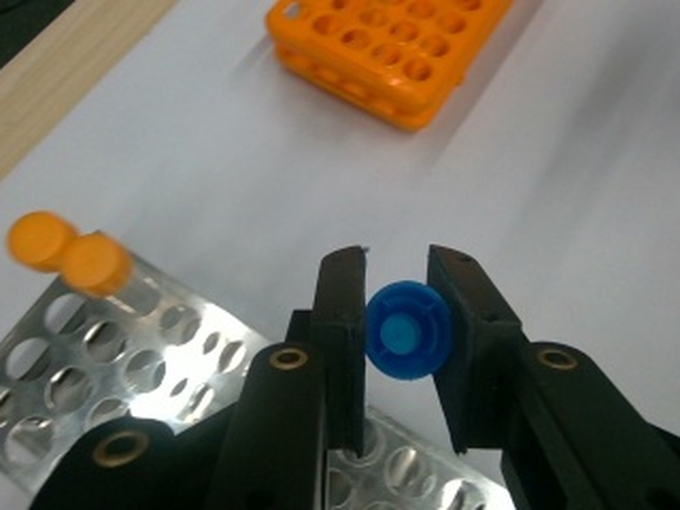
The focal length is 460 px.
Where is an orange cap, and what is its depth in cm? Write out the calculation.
Location: (41, 232)
Edge pixels: (25, 265), (52, 214)
Size in pixels = √((52 - 25)² + (265 - 214)²) = 58 px
Real size ≈ 2.0 cm
Depth = focal length · real size / size in pixels = 460 · 2.0 / 58 = 15.9 cm
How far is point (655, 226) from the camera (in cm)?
29.8
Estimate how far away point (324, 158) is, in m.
0.315
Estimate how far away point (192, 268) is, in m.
0.288
